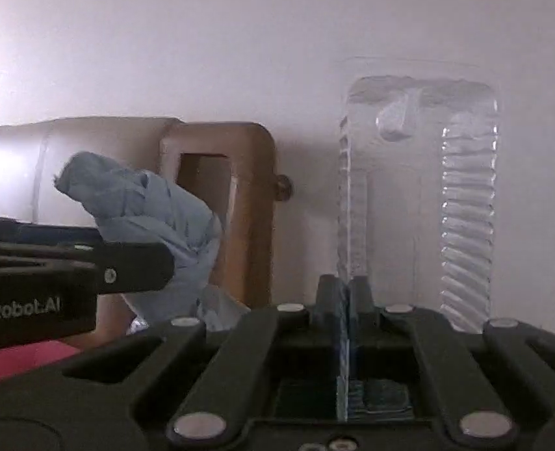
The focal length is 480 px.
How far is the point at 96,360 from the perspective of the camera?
83 millimetres

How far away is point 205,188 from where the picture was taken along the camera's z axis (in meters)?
0.606

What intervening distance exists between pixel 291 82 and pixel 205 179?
0.162 metres

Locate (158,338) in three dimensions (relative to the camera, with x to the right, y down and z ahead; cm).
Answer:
(-2.4, 2.2, 9.1)

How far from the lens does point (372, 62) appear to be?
0.520m

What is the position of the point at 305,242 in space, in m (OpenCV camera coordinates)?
(0.035, 0.020, 0.596)

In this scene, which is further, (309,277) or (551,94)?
(309,277)

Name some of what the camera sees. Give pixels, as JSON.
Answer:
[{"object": "clear ribbed plastic blister pack", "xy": [420, 186]}]

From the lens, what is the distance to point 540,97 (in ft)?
1.413

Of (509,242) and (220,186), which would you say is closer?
(509,242)

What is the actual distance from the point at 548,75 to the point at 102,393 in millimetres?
499

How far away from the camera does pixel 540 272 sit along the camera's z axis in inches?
17.91

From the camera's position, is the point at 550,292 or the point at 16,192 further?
the point at 16,192

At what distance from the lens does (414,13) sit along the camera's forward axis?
0.487 meters

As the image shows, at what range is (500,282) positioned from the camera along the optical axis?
1.574ft

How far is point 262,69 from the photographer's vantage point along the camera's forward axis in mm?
596

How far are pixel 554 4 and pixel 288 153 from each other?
14.15 inches

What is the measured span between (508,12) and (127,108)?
572 mm
